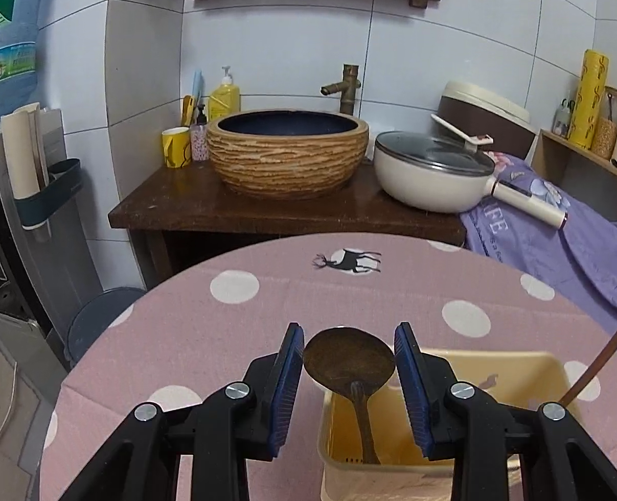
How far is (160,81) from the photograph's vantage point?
29.26 inches

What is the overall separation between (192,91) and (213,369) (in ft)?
2.775

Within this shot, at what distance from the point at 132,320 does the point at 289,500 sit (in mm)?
291

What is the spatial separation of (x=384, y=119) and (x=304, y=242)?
2.032 feet

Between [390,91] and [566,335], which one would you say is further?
[390,91]

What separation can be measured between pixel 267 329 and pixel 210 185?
0.478m

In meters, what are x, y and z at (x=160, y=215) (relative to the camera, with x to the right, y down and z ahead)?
(-0.314, -0.072, 0.609)

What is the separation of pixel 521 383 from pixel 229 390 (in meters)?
0.178

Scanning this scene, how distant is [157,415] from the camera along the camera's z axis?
0.068 metres

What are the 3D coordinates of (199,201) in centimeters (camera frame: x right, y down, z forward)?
(-24.1, -10.6, 65.4)

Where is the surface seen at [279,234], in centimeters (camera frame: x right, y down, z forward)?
(-5.7, -3.2, 61.5)

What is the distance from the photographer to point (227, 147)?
0.588 metres

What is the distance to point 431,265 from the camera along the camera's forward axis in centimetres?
48.4

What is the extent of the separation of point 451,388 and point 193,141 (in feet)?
3.009

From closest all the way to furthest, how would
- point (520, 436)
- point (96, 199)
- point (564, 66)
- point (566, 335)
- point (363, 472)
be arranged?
point (520, 436) → point (363, 472) → point (566, 335) → point (96, 199) → point (564, 66)

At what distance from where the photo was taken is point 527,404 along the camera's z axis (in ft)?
0.487

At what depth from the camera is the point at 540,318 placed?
0.370 meters

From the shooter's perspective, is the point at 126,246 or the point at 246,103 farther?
the point at 246,103

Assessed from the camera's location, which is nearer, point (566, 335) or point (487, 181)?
point (566, 335)

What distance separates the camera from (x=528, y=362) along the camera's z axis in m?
0.149

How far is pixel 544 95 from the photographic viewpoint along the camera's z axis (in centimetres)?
80.1

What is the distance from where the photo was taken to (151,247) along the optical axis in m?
0.681

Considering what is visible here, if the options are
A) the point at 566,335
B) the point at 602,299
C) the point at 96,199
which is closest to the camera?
the point at 566,335
